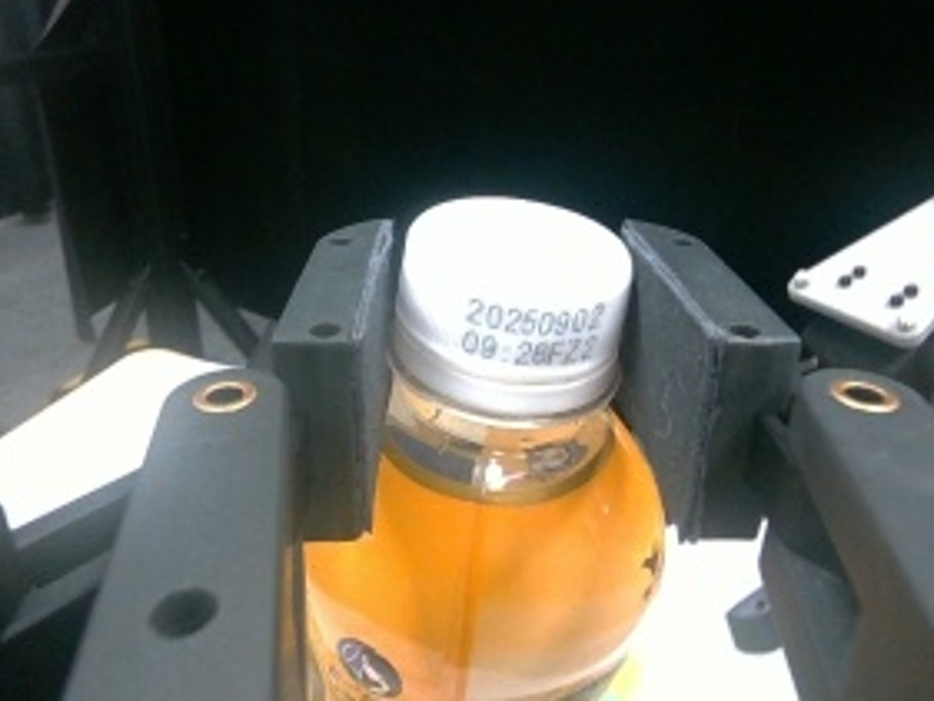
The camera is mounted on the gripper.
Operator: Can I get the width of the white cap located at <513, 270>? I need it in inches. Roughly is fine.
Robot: About 1 in.
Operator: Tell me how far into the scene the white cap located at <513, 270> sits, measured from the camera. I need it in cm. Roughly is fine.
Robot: Estimated at 9 cm.
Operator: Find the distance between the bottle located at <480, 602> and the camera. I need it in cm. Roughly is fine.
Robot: About 10 cm from the camera.
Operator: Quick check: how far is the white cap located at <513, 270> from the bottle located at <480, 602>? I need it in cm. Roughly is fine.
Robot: Just about 4 cm.
